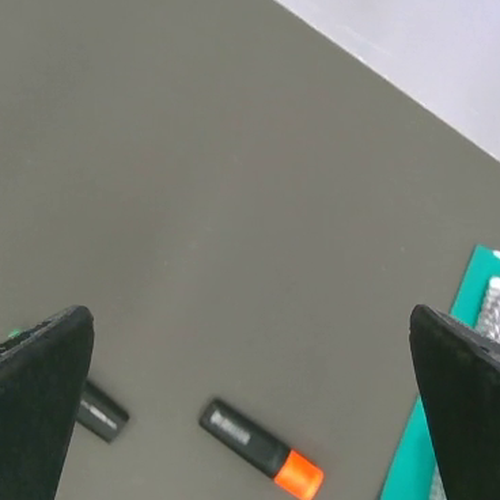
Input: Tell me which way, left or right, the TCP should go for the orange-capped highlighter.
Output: right
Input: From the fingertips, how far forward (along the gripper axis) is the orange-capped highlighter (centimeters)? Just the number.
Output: 5.3
